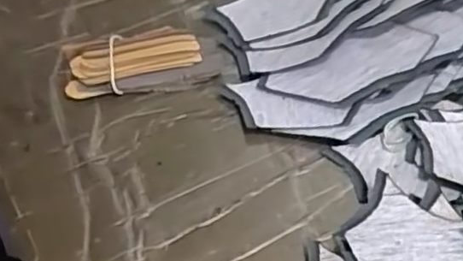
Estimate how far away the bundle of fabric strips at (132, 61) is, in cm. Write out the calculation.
Edges: (64, 77), (216, 54)
True size ≈ 12.5 cm
Size in the image = sqrt((216 - 64)^2 + (77 - 54)^2) = 154 px
Focal length ≈ 610 px
Depth = focal length * true size / size in the image = 610 * 12.5 / 154 = 49.5 cm
